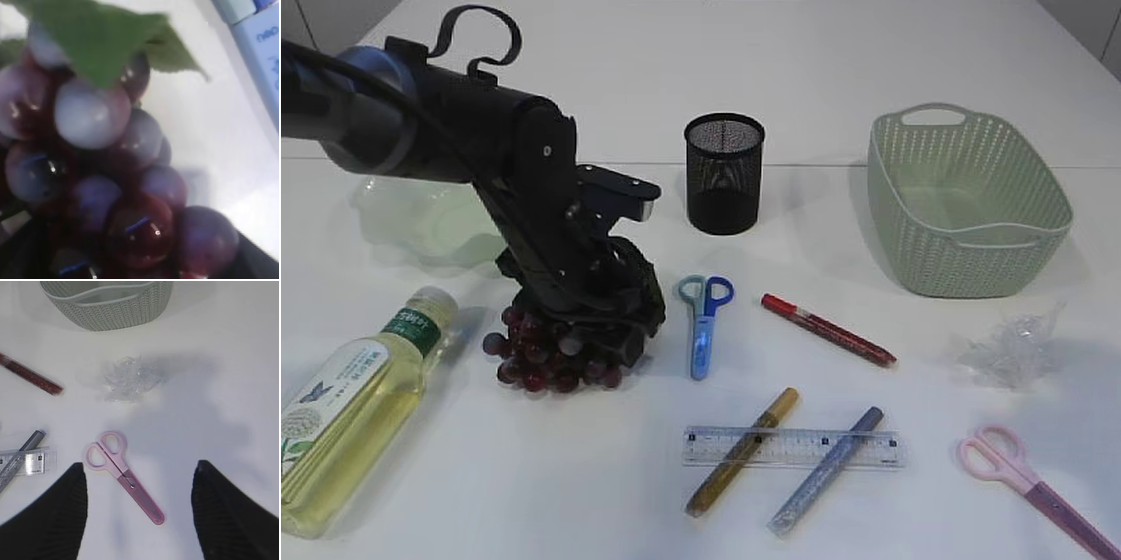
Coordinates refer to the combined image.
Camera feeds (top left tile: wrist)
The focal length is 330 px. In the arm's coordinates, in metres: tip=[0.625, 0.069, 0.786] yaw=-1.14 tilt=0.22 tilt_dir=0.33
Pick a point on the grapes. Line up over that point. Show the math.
Grapes: at (108, 170)
Where the gripper would land: (127, 240)
Offset right in the image ≈ -0.006 m
Offset up in the image ≈ 0.032 m
Image right, in the arm's axes = (cos(yaw), sin(yaw)) = (cos(-1.14), sin(-1.14)) = (0.418, -0.909)
Image up, in the arm's axes = (-sin(yaw), cos(yaw)) = (0.909, 0.418)
Move = offset right * image right + offset up * image up = -0.006 * (0.418, -0.909) + 0.032 * (0.909, 0.418) = (0.027, 0.019) m
Target = tip + move = (0.625, 0.069) + (0.027, 0.019) = (0.652, 0.088) m
Distance to move = sqrt(0.027^2 + 0.019^2) = 0.033 m
Lined up before the move (within 0.02 m)? 0.033 >= 0.02, so no
